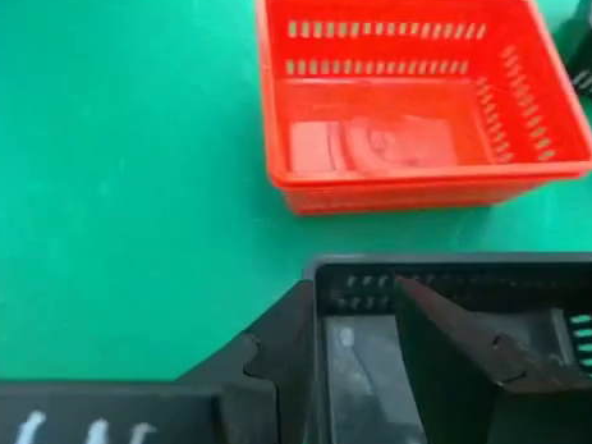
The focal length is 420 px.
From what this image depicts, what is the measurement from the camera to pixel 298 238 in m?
0.221

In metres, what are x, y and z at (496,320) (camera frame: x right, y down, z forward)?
(0.102, 0.050, 0.204)

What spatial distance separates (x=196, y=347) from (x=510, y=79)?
0.725 ft

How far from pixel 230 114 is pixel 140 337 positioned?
132mm

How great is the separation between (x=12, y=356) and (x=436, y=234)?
0.705 ft

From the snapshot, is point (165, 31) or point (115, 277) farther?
point (165, 31)

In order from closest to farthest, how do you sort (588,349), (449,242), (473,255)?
1. (473,255)
2. (588,349)
3. (449,242)

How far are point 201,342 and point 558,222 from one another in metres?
0.212

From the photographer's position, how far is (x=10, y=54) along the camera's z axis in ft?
0.822

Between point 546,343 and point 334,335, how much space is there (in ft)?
0.353

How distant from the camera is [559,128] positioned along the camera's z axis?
196 mm

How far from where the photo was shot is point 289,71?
245 mm

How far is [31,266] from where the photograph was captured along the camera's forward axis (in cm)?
20.3

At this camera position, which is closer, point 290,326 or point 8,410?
point 8,410

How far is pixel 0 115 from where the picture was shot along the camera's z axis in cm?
23.4

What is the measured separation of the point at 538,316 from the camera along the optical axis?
0.673ft

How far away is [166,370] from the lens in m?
0.190

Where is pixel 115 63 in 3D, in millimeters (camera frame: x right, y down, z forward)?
(-109, -96, 255)

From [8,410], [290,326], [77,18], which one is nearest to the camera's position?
[8,410]

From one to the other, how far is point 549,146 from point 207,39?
0.211 m

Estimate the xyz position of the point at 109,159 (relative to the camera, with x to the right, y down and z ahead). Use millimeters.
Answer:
(-101, -34, 229)

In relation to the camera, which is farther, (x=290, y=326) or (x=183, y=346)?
(x=183, y=346)

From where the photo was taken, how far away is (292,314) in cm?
8.2
